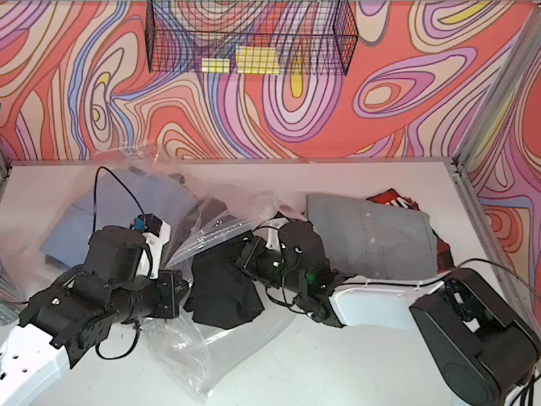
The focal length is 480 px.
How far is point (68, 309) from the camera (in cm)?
53.4
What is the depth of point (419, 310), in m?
0.52
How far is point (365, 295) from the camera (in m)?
0.64
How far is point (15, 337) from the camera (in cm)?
50.4
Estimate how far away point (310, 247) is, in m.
0.74
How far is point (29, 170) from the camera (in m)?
1.25
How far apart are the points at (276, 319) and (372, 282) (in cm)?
22.0
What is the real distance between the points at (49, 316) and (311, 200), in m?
0.70
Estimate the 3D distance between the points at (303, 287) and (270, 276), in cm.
8.6
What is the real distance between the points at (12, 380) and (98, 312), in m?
0.11
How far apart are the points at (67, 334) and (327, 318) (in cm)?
39.5
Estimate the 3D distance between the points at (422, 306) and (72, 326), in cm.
38.0
